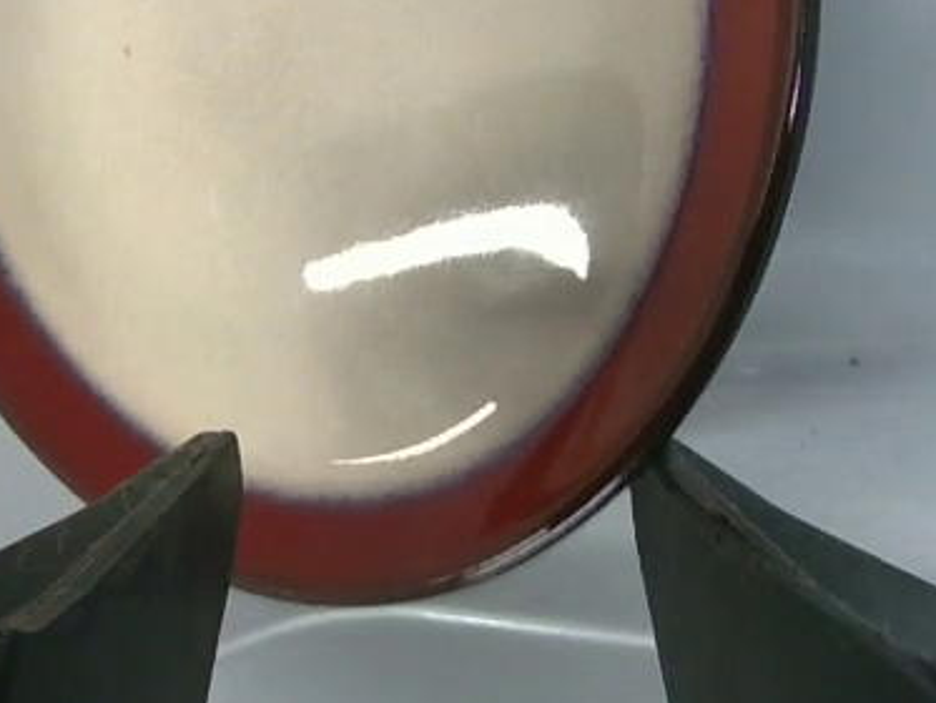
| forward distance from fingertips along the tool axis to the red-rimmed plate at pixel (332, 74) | 2.2 inches |
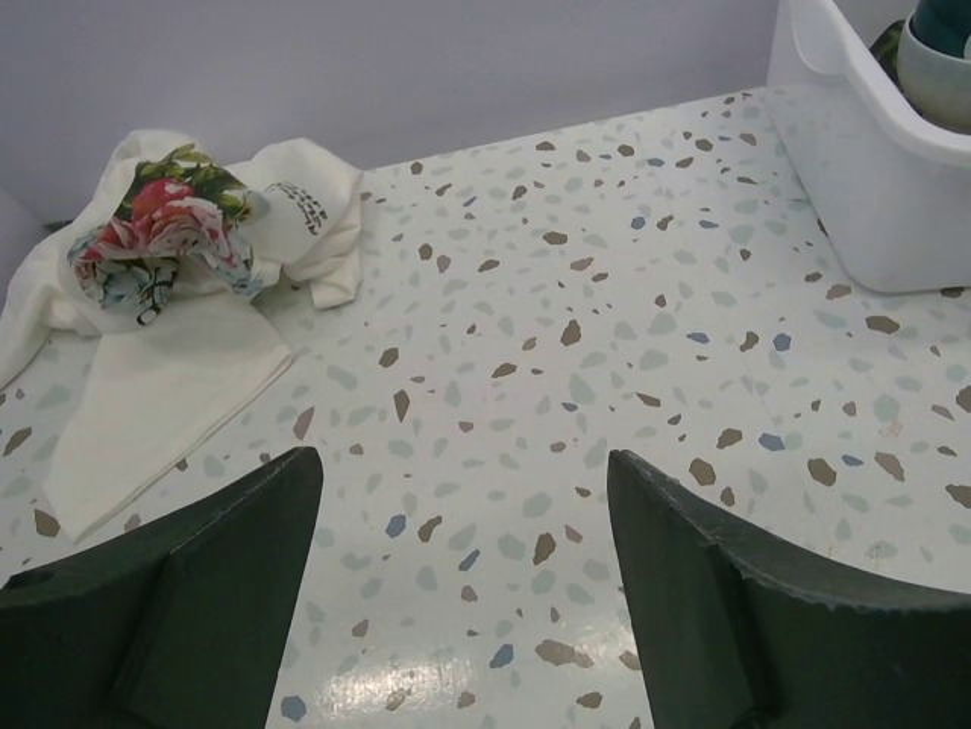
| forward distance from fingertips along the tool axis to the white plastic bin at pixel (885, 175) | 9.5 inches |
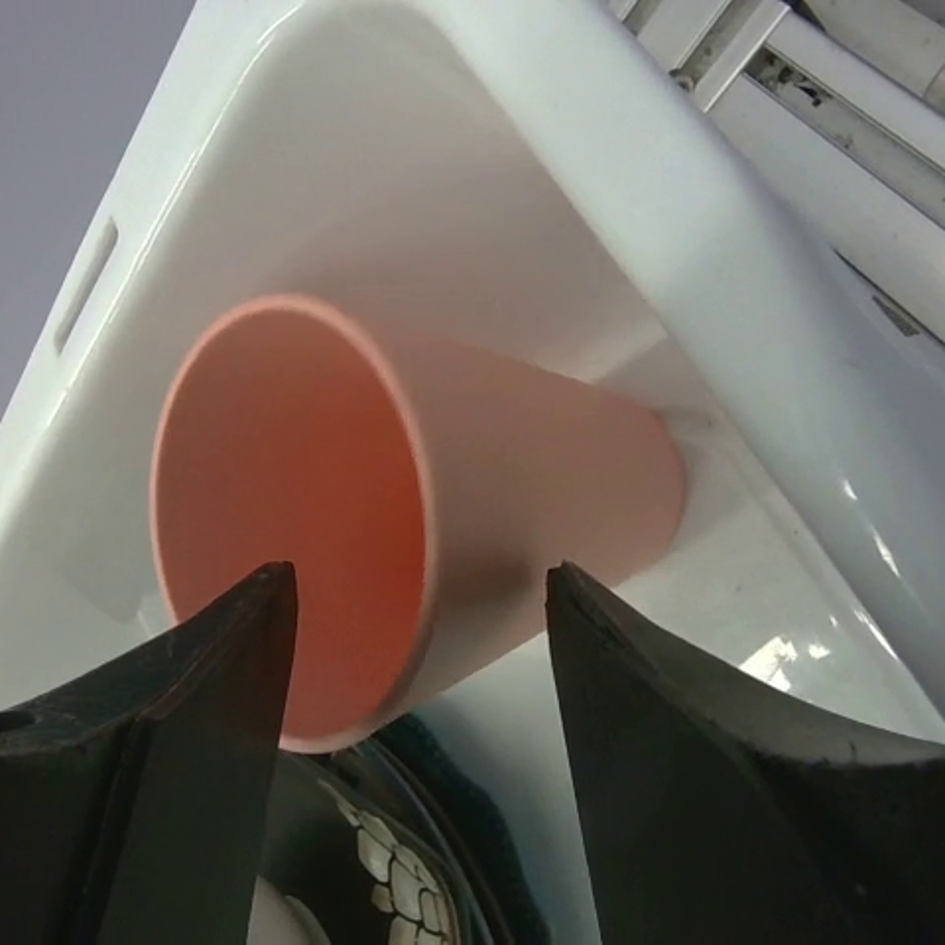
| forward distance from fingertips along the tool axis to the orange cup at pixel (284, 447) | 1.7 inches |
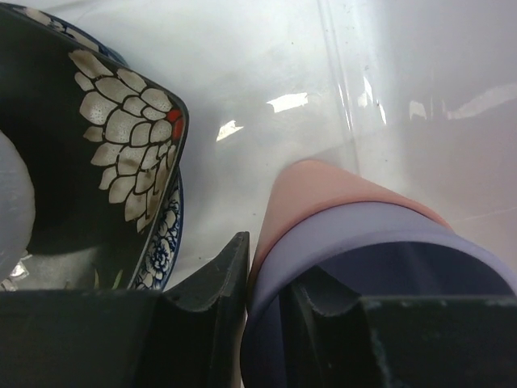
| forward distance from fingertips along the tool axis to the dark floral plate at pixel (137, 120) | 2.4 inches |
